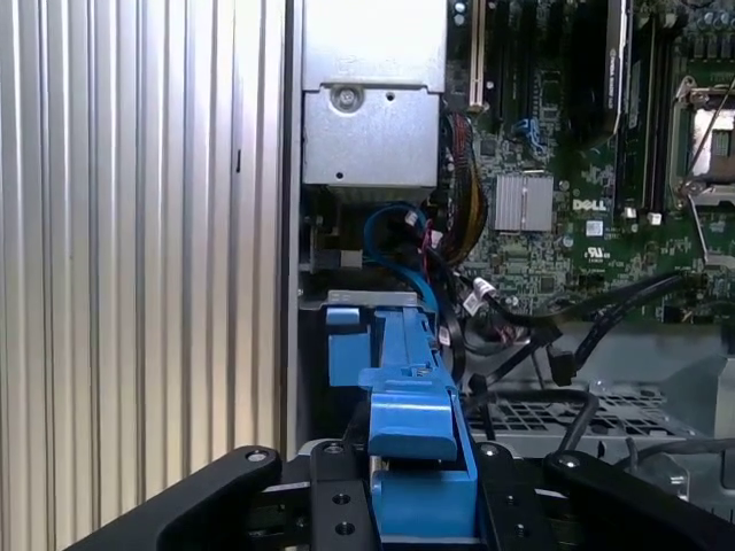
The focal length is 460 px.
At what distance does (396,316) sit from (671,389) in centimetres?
24.1

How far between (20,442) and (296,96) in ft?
1.280

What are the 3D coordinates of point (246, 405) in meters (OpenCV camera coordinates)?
(-0.103, 0.106, 0.383)

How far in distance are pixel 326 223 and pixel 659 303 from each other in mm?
286

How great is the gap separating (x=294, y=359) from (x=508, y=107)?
0.851 feet

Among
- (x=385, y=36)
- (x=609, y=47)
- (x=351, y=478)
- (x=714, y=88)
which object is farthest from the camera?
(x=714, y=88)

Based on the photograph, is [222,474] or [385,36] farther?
[385,36]

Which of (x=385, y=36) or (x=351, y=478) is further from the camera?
(x=385, y=36)

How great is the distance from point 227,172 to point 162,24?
131mm

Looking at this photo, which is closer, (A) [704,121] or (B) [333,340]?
(B) [333,340]

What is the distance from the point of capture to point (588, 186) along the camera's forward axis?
1.162 feet

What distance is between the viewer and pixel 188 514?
0.278 ft

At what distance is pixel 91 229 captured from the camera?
1.232 feet

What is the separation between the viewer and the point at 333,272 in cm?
26.7

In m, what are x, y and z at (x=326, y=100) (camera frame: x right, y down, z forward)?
(-0.019, -0.083, 0.208)

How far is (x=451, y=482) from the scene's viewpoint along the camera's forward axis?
10.1 cm

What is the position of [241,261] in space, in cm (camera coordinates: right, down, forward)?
(-10.5, -1.6, 37.6)

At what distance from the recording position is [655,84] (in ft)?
1.102

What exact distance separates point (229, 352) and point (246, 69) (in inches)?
9.21

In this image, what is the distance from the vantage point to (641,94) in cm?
33.3

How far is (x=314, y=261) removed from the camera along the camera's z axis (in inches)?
9.41

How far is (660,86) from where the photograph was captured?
338 millimetres

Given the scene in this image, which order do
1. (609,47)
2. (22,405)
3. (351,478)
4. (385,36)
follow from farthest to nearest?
(22,405), (609,47), (385,36), (351,478)
